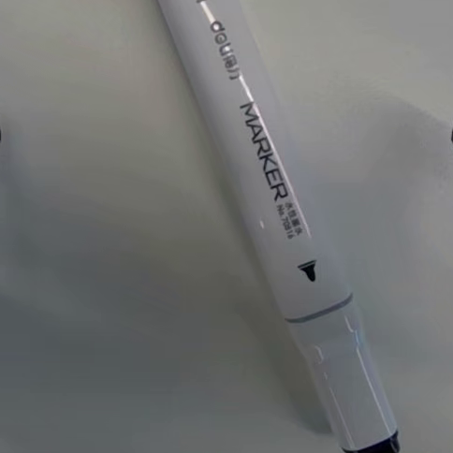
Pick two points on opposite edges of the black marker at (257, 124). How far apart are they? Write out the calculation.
True span ≈ 1.6 cm
Opposite edges: (212, 142), (282, 115)
Span in pixels = √((282 - 212)² + (142 - 115)²) = 75 px
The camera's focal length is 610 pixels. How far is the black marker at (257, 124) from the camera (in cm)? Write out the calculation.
Distance = focal length · true span / span in pixels = 610 · 1.6 / 75 = 13.0 cm
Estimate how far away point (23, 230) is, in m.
0.138
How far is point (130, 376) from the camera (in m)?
0.140
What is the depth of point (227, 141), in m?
0.126
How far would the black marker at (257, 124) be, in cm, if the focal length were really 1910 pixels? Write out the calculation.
Distance = focal length · true span / span in pixels = 1910 · 1.6 / 75 = 40.7 cm
